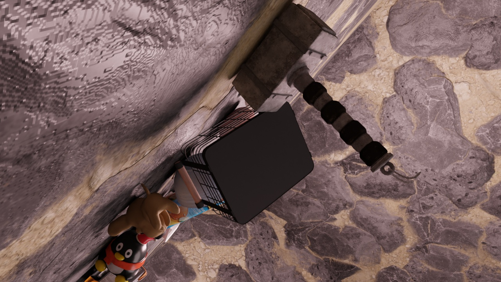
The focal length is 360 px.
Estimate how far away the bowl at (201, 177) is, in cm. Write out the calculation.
Endpoints: (191, 152), (219, 209)
Real size ≈ 14.6 cm
Apparent size = √((219 - 191)² + (209 - 152)²) = 64 px
Distance from the camera = focal length × real size / apparent size = 360 × 14.6 / 64 = 82.1 cm
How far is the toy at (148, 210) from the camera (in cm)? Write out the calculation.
Endpoints: (147, 188), (109, 235)
Real size ≈ 11.6 cm
Apparent size = √((147 - 109)² + (235 - 188)²) = 60 px
Distance from the camera = focal length × real size / apparent size = 360 × 11.6 / 60 = 69.6 cm
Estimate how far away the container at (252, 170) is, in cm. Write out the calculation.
Endpoints: (179, 204), (300, 129)
Real size ≈ 28.6 cm
Apparent size = √((300 - 179)² + (204 - 129)²) = 142 px
Distance from the camera = focal length × real size / apparent size = 360 × 28.6 / 142 = 72.5 cm
